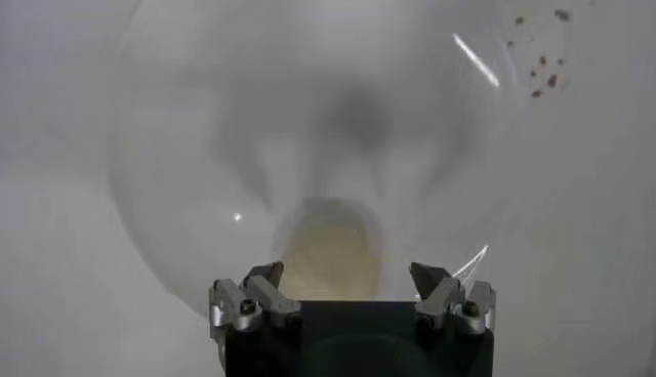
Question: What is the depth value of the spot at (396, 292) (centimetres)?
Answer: Approximately 30.1 centimetres.

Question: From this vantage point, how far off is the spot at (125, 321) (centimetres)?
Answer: Depth: 27.2 centimetres.

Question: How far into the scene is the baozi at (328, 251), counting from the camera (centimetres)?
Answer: Looks like 28.8 centimetres.

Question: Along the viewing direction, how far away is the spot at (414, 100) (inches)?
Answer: Close to 11.1 inches.

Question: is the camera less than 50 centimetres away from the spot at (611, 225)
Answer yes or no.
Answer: yes

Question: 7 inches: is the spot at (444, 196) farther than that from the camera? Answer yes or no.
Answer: yes

